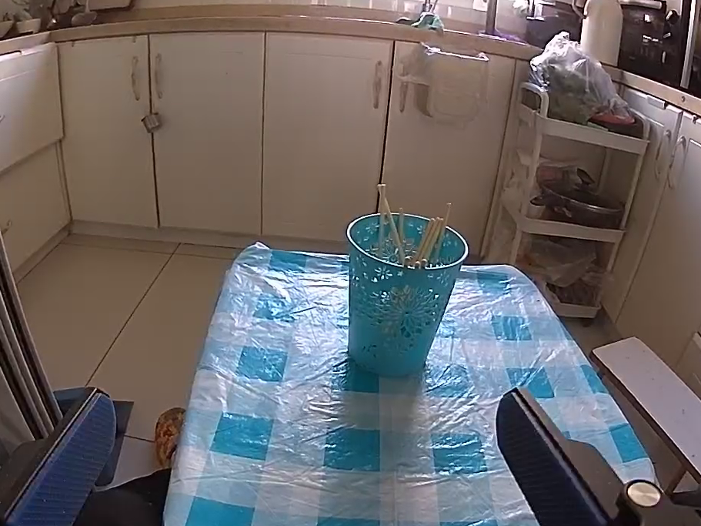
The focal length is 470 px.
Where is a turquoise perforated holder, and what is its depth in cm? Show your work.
Pixel: (402, 297)
Endpoints: (349, 289), (446, 307)
Apparent span = √((446 − 349)² + (307 − 289)²) = 99 px
Physical span ≈ 10.8 cm
Distance = focal length × physical span ÷ apparent span = 470 × 10.8 ÷ 99 = 51.3 cm
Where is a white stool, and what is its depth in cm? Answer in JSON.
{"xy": [664, 405], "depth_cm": 67.7}
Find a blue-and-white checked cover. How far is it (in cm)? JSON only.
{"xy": [368, 451], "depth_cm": 44.5}
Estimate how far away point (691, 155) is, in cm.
84.3
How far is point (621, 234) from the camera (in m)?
1.155
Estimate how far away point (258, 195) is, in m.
1.521
